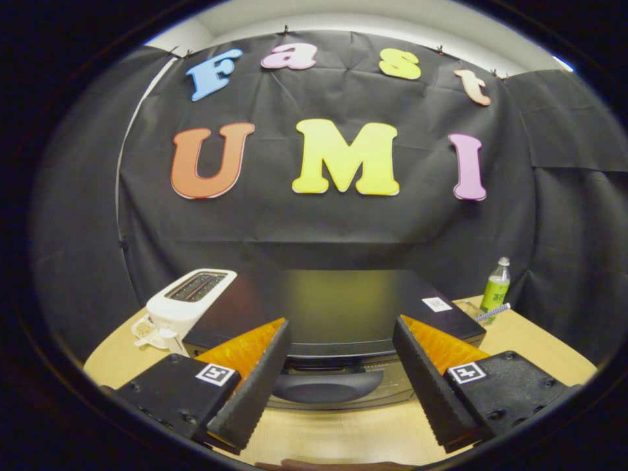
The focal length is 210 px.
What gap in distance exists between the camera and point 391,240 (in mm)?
661

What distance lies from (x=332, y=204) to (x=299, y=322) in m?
0.513

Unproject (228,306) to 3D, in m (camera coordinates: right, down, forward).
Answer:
(-0.111, 0.100, 0.244)

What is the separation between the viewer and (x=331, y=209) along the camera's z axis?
0.673 meters

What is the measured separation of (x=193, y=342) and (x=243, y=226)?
54.7 cm

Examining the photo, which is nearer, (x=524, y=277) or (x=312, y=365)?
(x=312, y=365)

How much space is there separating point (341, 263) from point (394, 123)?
624 mm

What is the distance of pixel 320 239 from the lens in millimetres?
673

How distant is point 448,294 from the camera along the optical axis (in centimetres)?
66.7

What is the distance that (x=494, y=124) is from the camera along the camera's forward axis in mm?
587

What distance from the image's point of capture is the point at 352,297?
269 millimetres

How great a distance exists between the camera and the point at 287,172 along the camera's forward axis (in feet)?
2.211

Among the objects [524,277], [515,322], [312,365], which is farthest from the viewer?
[524,277]

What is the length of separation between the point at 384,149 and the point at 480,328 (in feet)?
2.260

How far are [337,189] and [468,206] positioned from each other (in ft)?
1.609

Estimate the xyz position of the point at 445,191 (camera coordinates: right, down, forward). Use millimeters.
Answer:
(457, -186, 640)

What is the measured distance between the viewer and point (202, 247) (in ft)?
2.232

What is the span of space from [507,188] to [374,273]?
82.2cm

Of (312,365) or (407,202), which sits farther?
(407,202)

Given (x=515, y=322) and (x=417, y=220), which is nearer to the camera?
(x=515, y=322)

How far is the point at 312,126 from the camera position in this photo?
671mm

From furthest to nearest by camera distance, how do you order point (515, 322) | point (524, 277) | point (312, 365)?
point (524, 277), point (515, 322), point (312, 365)

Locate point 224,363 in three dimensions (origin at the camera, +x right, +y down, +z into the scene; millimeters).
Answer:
(-47, 71, 81)
